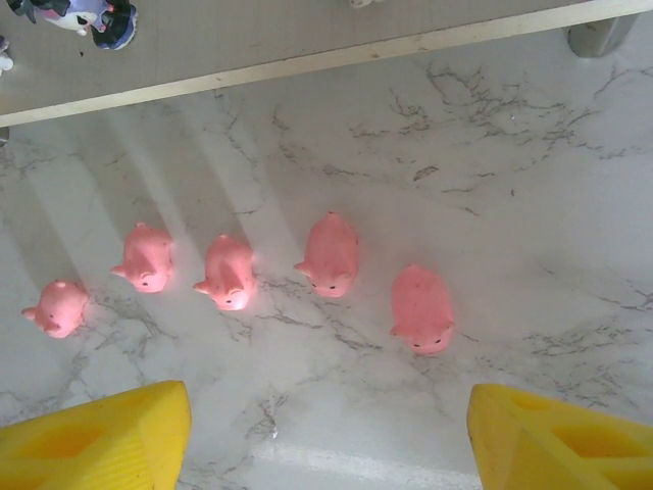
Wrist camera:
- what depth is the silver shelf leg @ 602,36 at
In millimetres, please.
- The camera is 195 mm from the silver shelf leg @ 602,36.
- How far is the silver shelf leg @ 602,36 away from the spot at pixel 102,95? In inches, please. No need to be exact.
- Looks like 11 in.
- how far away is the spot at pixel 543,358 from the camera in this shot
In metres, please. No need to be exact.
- 0.21 m from the camera.
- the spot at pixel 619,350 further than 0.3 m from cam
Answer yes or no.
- no
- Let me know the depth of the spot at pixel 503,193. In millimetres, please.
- 218 mm or so.
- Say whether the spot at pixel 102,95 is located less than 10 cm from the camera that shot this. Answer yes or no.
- no
